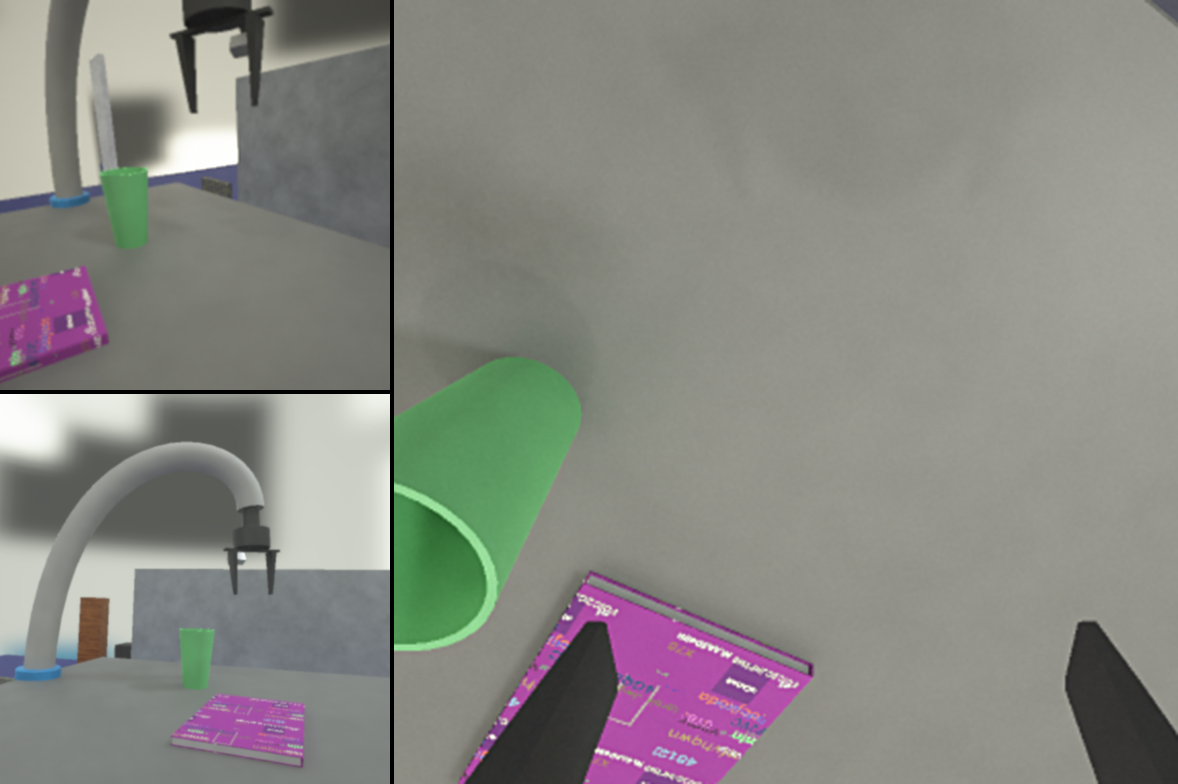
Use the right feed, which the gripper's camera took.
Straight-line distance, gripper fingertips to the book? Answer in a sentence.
The gap from the gripper tips to the book is around 323 mm.
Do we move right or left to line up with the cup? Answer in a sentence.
To bring the tool in line with the cup, nudge it left.
